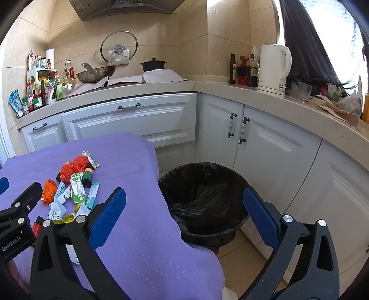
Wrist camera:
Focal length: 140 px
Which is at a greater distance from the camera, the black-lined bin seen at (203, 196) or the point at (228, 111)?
the point at (228, 111)
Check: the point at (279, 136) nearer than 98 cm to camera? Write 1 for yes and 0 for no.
1
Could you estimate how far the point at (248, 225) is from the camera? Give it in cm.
64.5 cm
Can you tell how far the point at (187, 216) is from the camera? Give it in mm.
409 mm
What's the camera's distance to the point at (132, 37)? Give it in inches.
34.4 in
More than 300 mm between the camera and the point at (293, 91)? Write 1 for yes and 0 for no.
1
